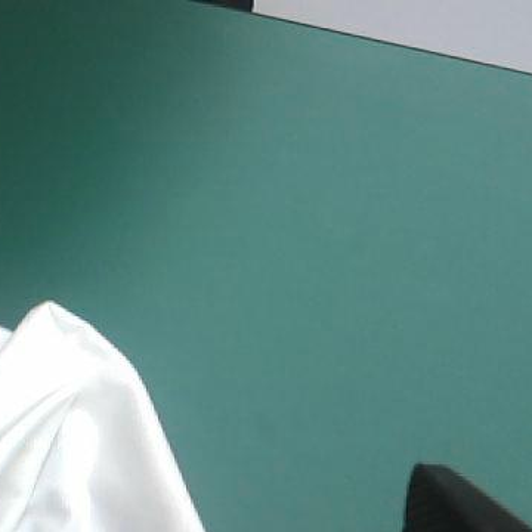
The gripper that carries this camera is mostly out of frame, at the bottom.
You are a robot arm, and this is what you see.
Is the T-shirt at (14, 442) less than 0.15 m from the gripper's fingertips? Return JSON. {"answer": false}
